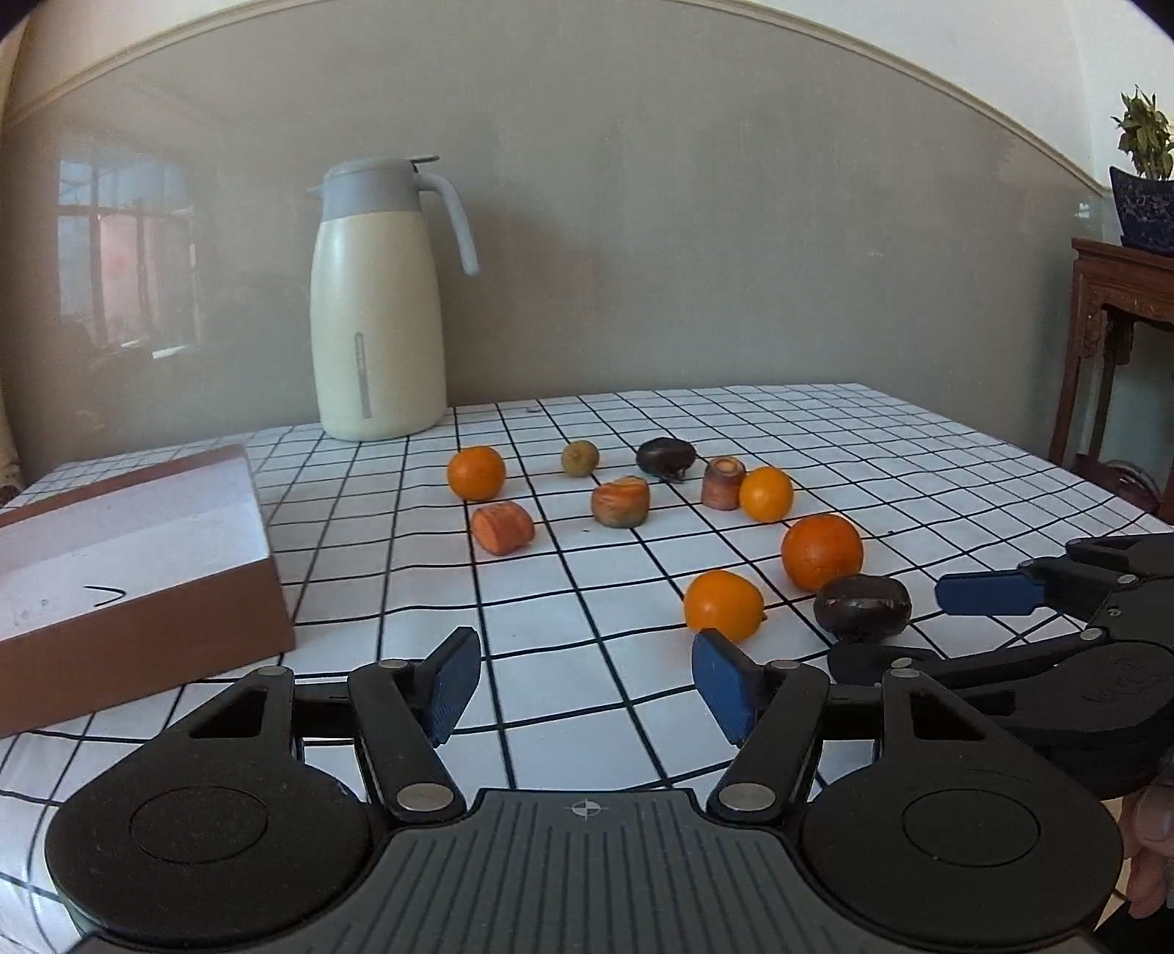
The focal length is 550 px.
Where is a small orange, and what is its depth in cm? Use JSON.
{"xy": [723, 601], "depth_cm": 21.9}
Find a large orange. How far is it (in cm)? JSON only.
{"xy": [821, 544], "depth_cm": 25.0}
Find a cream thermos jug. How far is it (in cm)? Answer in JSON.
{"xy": [376, 343], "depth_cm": 46.2}
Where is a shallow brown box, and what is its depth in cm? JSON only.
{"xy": [136, 627], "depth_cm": 16.7}
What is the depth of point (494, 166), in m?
0.543
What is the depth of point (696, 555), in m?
0.302
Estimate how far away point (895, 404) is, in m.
0.643
